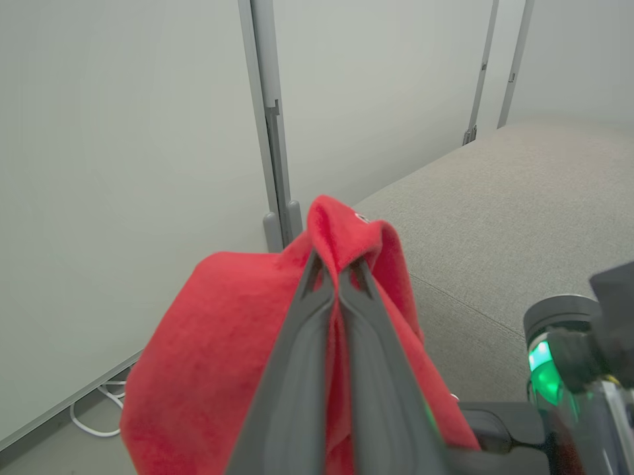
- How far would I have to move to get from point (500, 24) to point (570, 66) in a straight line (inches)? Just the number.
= 12.3
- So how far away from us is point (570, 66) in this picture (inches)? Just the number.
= 40.2
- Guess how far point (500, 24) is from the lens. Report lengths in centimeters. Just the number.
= 114.0
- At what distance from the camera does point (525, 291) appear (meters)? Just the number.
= 0.385
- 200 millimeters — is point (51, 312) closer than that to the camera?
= no
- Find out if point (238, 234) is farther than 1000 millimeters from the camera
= no
